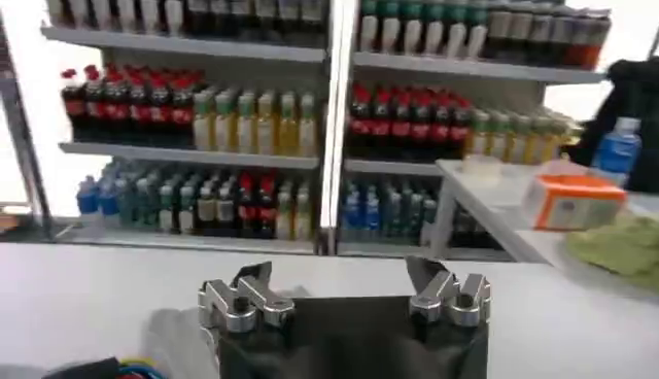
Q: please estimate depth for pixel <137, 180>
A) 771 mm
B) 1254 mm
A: B
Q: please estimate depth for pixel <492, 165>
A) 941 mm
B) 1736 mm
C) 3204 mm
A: A
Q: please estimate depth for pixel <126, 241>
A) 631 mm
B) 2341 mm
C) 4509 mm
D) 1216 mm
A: D
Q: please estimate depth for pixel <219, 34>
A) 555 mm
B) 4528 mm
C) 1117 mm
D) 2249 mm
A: C
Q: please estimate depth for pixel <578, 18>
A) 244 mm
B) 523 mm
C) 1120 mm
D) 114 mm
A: C
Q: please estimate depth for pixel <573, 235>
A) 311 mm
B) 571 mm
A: B
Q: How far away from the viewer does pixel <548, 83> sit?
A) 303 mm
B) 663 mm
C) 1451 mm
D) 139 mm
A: C
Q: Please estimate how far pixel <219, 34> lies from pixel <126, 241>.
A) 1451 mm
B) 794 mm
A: B
